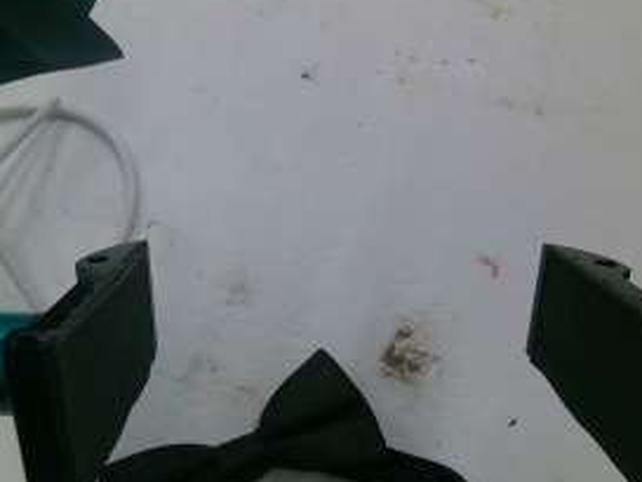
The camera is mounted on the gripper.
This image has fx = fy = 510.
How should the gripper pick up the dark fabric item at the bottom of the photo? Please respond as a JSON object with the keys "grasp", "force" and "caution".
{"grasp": "pinch the raised central part between both jaws", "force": "gentle", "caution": "avoid crushing or creasing the fabric"}
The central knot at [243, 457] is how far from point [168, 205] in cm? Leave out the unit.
12.1
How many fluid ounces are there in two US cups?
16 fluid ounces.
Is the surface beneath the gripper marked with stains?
Yes, it is.
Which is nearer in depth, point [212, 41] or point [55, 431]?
point [55, 431]
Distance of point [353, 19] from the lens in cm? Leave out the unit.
29.5
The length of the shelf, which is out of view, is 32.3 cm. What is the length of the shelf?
The shelf is 32.3 cm long.
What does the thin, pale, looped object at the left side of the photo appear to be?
A cable or cord.
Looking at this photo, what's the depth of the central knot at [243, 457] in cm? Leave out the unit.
17.4
